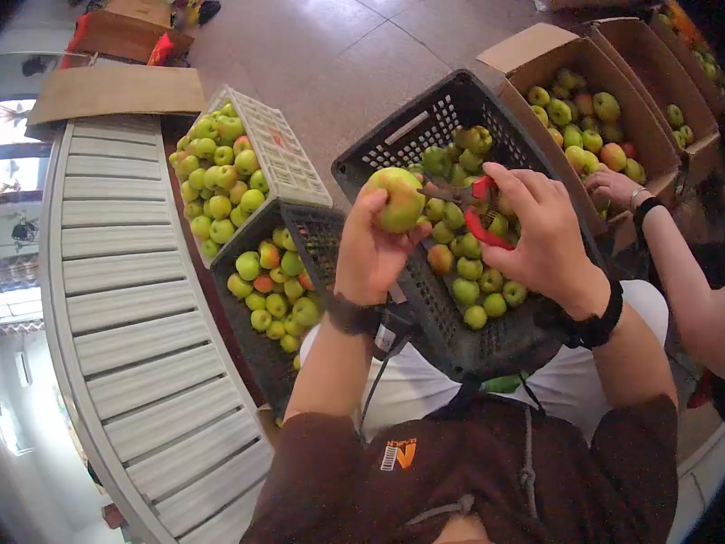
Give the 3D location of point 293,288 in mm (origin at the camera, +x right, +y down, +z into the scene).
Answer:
(-190, 45, 751)

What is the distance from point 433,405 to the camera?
41.2 centimetres

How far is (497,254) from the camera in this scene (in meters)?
0.231

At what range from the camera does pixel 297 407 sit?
330mm

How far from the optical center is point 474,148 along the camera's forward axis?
55.6 centimetres

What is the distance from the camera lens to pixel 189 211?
2.426 feet

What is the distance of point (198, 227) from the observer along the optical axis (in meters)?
0.711

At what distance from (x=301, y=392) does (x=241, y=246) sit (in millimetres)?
524

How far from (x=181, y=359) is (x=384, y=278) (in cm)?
83.5

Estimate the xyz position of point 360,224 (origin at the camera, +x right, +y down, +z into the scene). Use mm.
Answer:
(-2, -43, 253)

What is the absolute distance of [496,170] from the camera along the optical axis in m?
0.219

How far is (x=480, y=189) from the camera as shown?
22.9 cm

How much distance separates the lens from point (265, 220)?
26.39 inches

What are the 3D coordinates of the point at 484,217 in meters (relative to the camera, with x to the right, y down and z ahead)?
(0.111, -0.050, 0.233)

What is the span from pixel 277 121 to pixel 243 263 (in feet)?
1.863
